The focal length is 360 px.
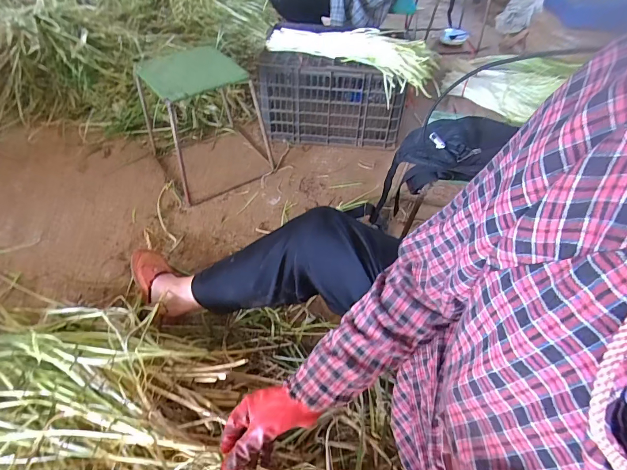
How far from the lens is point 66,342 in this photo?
2.080 feet

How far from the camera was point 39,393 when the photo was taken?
21.56 inches

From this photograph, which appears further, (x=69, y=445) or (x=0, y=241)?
(x=0, y=241)

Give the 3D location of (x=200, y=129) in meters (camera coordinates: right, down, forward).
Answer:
(-0.410, -0.383, 1.289)

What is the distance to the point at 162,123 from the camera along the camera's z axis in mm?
1300

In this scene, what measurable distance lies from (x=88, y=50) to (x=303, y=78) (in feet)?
2.907

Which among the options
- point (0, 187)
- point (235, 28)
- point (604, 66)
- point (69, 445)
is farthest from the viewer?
point (235, 28)

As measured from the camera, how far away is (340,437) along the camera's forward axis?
2.047 ft

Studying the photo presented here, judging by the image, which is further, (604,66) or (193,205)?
(193,205)

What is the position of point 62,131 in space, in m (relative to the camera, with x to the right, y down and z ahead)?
(-0.883, -0.363, 1.252)

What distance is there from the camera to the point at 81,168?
1.140 meters

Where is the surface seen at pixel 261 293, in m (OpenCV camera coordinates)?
(-0.093, 0.104, 0.634)

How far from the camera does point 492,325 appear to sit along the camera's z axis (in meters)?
0.236

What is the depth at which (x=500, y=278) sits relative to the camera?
0.745 ft

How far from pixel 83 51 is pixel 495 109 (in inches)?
61.12

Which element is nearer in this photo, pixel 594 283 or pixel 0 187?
pixel 594 283

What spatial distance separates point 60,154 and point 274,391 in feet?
3.874

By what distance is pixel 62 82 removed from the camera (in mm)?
1317

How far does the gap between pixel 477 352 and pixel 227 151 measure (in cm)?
113.7

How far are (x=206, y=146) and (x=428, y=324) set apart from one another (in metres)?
1.059

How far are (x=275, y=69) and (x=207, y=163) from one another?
0.373m

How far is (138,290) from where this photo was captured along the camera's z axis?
804 millimetres

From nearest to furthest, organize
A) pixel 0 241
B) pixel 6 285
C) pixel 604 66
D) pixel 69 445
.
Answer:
pixel 604 66, pixel 69 445, pixel 6 285, pixel 0 241
